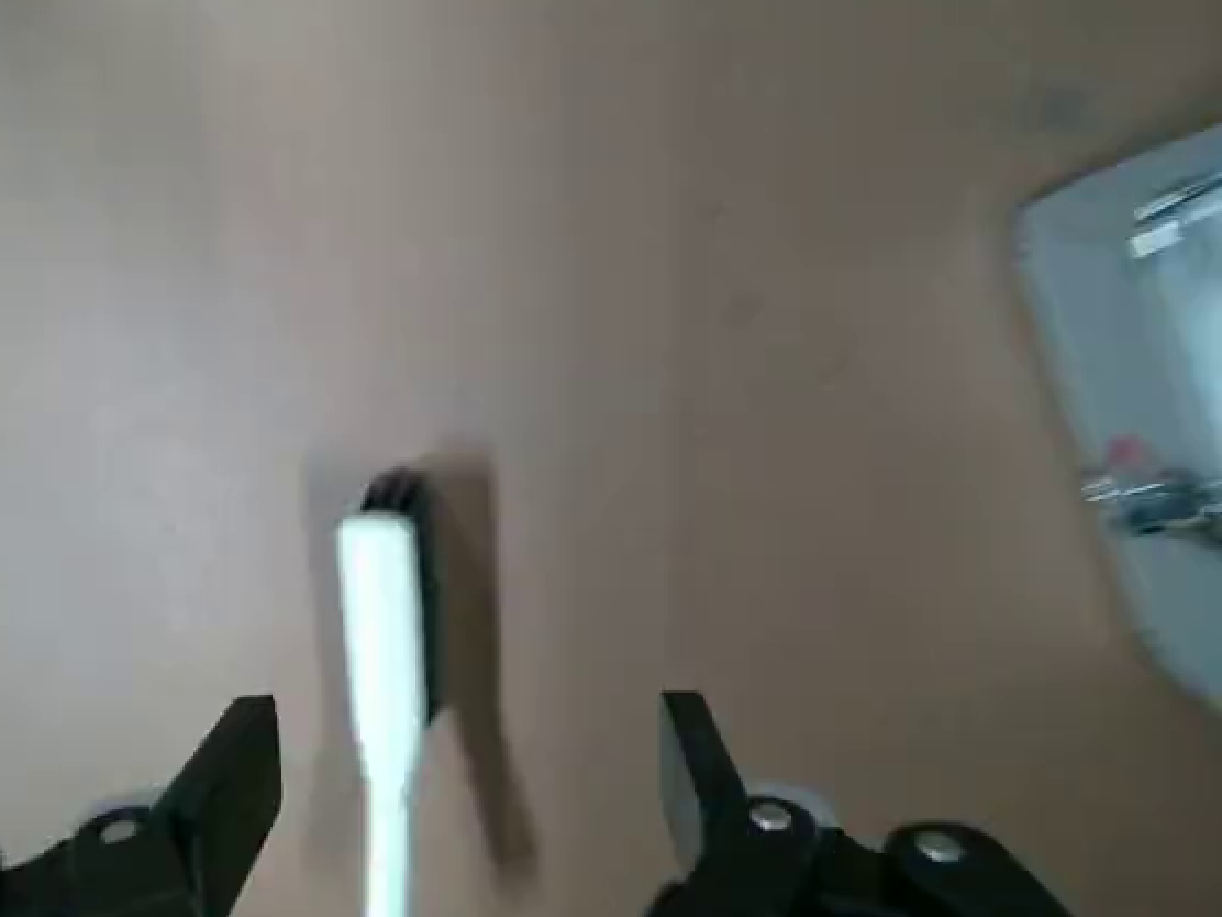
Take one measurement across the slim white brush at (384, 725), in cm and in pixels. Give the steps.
Physical size ≈ 3.8 cm
Edges: (355, 727), (425, 723)
Apparent size = √((425 − 355)² + (727 − 723)²) = 70 px
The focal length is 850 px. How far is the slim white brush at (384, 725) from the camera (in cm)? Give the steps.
Distance from the camera = focal length × physical size ÷ apparent size = 850 × 3.8 ÷ 70 = 46.1 cm
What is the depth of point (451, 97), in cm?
41.5
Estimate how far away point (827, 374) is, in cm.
42.0
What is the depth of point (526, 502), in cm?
45.6
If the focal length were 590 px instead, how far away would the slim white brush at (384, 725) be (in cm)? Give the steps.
Distance from the camera = focal length × physical size ÷ apparent size = 590 × 3.8 ÷ 70 = 32.0 cm
